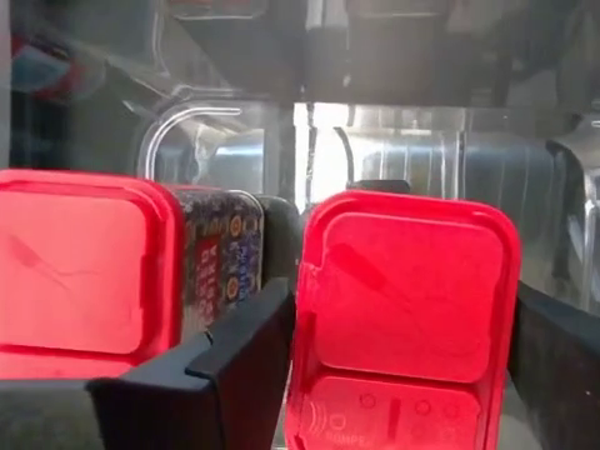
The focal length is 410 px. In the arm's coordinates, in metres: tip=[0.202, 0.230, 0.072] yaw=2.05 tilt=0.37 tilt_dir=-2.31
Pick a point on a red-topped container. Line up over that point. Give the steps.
Red-topped container: at (405, 318)
Going straight down, the gripper lands at: (393, 299)
Offset right in the picture ≈ 0.004 m
Offset up in the picture ≈ 0.000 m
Picture right, in the arm's axes = (cos(yaw), sin(yaw)) = (cos(2.05), sin(2.05)) = (-0.461, 0.887)
Picture up, in the arm's axes = (-sin(yaw), cos(yaw)) = (-0.887, -0.461)
Move = offset right · picture right + offset up · picture up = 0.004 · (-0.461, 0.887) + 0.000 · (-0.887, -0.461) = (-0.002, 0.004) m
Goal = tip + move = (0.202, 0.230) + (-0.002, 0.004) = (0.200, 0.234) m
Length of the move = √((-0.002)² + 0.004²) = 0.004 m
Lined up before the move (within 0.02 m)? 0.004 < 0.02, so yes
